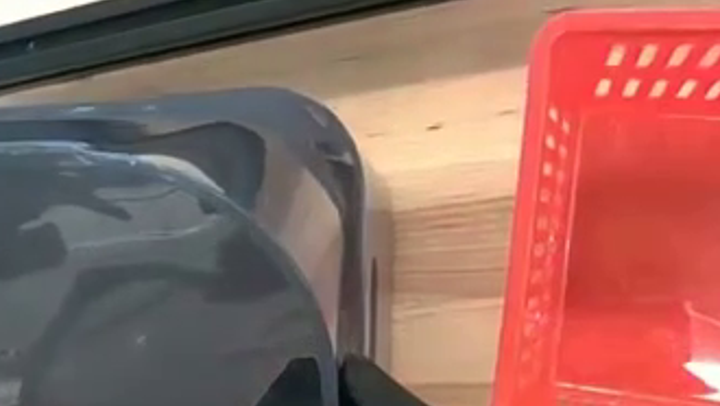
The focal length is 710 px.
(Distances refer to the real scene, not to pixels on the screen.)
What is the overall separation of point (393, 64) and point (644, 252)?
9.8 centimetres

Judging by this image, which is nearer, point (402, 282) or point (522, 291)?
point (522, 291)

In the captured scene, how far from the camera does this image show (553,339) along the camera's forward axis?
0.230 m

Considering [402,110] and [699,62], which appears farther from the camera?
[402,110]

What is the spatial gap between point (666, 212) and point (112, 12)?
197 mm

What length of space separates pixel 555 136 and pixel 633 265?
0.053 metres

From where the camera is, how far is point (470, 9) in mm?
241

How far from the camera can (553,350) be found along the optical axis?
23.0cm

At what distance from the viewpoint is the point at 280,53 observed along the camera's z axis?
253 millimetres

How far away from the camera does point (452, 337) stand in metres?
0.238

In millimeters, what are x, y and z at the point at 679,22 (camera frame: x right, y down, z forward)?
(73, -41, 180)

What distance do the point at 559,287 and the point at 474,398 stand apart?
1.78 inches

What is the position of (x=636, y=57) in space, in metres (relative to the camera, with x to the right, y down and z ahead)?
(0.069, -0.036, 0.197)

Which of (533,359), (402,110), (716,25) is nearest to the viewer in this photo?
(716,25)

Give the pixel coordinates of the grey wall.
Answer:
[25,345]

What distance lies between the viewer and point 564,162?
0.737 ft

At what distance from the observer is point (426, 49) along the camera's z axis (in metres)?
0.243

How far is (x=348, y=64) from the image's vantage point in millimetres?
249
